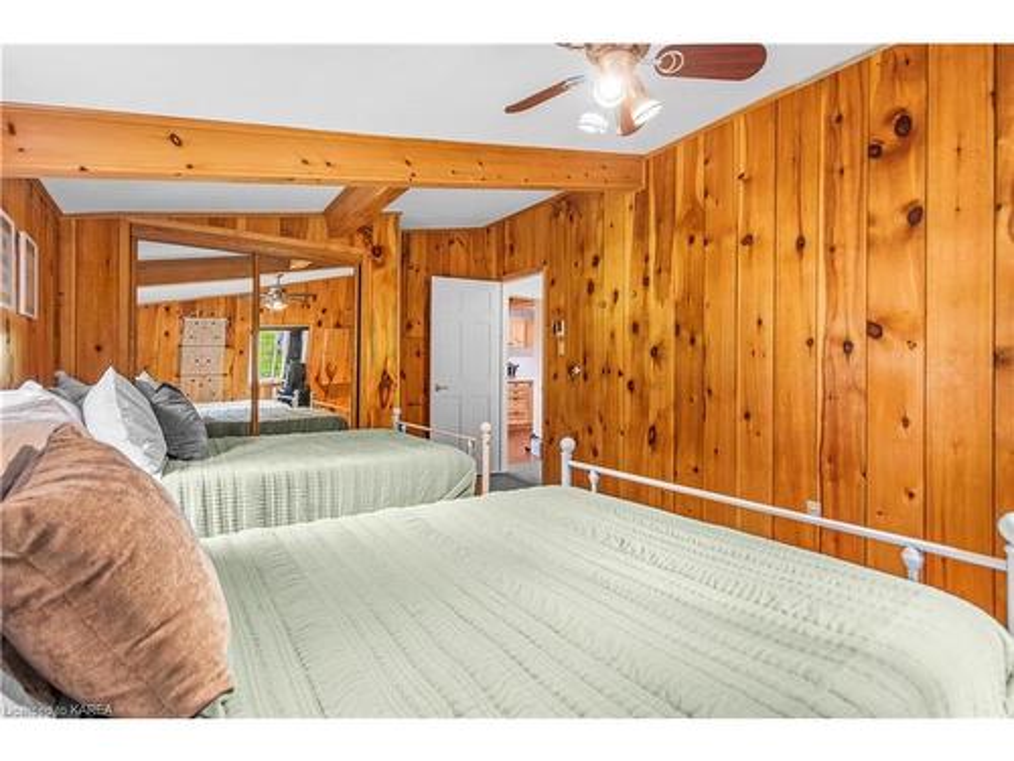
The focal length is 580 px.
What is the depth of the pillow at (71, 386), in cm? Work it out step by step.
Opposite edges: (53, 376), (86, 395)
Real size ~ 16.4 cm
Apparent size = sqrt((86 - 53)**2 + (395 - 376)**2) = 38 px
Depth = focal length * real size / apparent size = 580 * 16.4 / 38 = 250.3 cm
